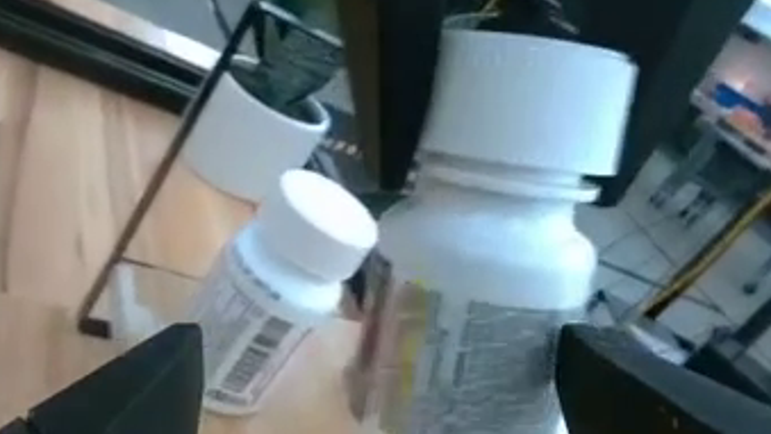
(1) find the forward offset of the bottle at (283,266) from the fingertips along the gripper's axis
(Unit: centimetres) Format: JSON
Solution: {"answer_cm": 15.0}
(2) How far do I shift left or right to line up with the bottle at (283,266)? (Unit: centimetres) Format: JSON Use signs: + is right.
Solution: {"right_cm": -2.5}
